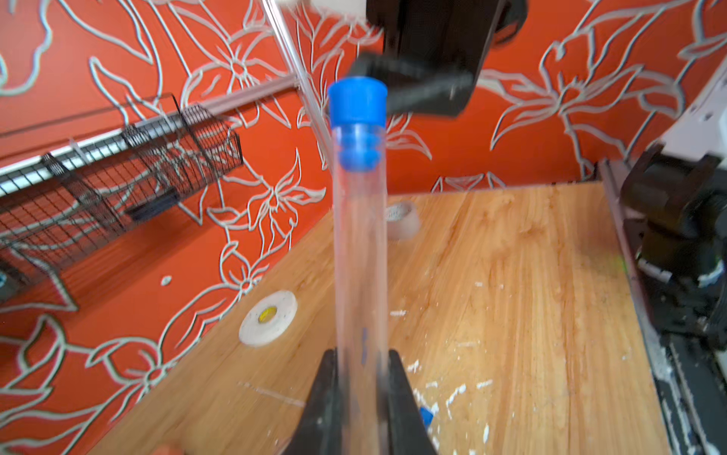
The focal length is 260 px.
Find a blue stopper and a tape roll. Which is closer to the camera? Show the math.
Blue stopper: pixel (347, 92), depth ≈ 6.9 cm
Tape roll: pixel (402, 218), depth ≈ 58.3 cm
Compare the depths: 6.9 < 58.3
Answer: blue stopper
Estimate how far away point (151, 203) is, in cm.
41.3
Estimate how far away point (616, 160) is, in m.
0.55
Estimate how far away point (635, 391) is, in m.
0.25
